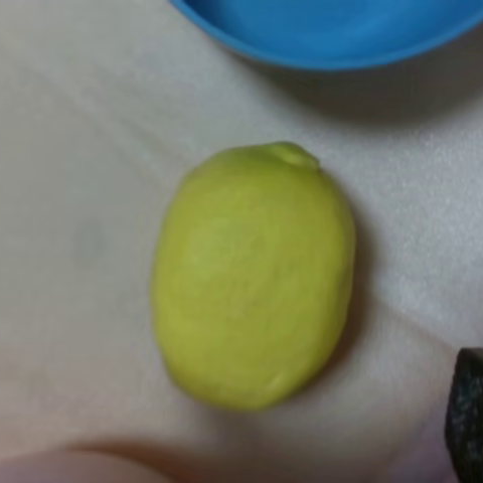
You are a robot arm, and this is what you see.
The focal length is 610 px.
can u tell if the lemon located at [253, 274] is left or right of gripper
right
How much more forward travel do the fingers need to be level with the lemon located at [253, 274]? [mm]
38 mm
